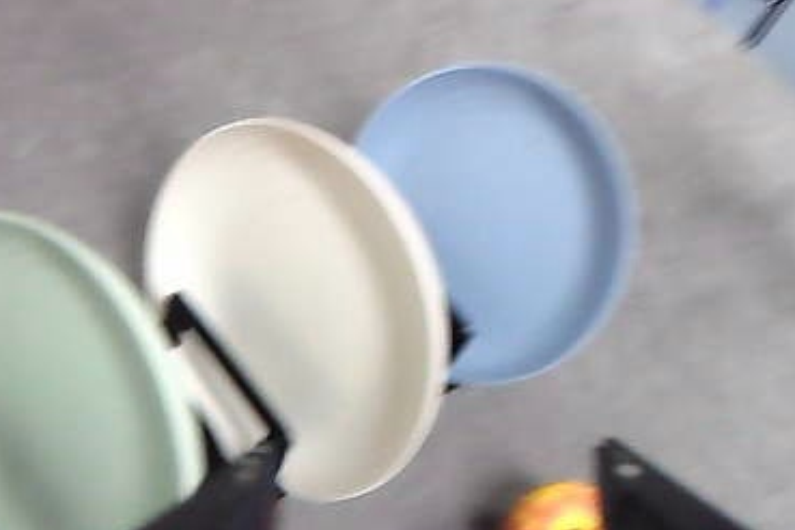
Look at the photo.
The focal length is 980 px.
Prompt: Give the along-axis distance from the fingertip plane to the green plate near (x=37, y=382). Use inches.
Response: The gripper's remaining advance to be level with the green plate near (x=37, y=382) is 11.3 in.

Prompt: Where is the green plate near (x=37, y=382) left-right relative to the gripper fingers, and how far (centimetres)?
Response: To line the gripper up with the green plate near (x=37, y=382), it needs to move 18.3 cm to the left.

